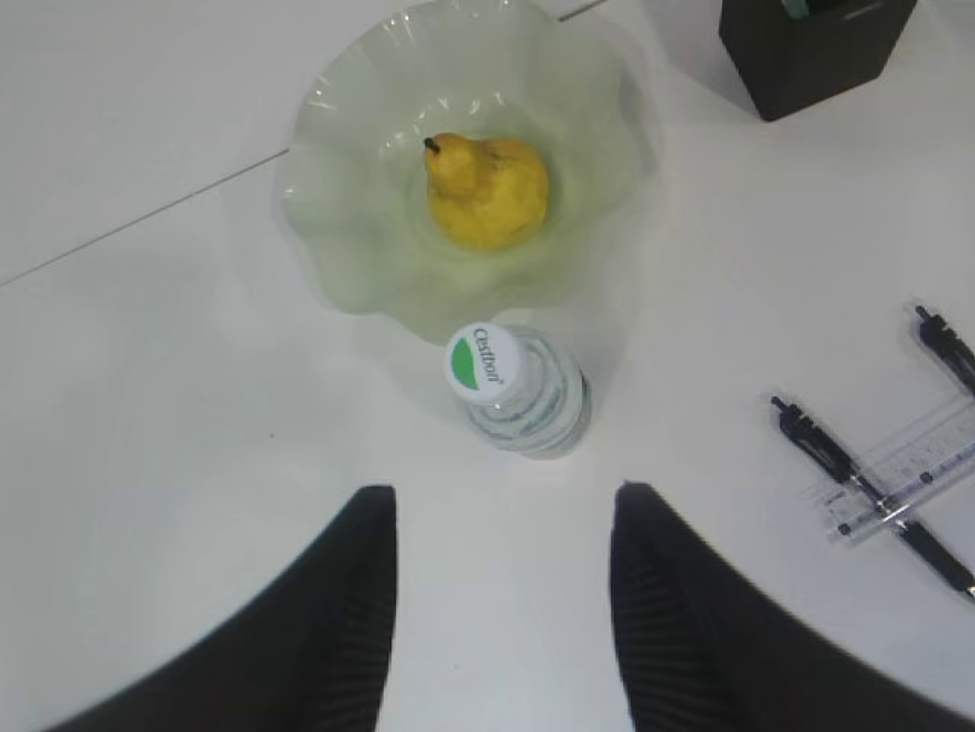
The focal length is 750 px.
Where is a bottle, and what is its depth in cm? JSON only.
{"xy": [523, 389], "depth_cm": 29.2}
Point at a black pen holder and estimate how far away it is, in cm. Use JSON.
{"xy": [794, 64], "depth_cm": 40.0}
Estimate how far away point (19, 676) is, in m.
0.492
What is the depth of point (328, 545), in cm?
9.6
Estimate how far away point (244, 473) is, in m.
0.488
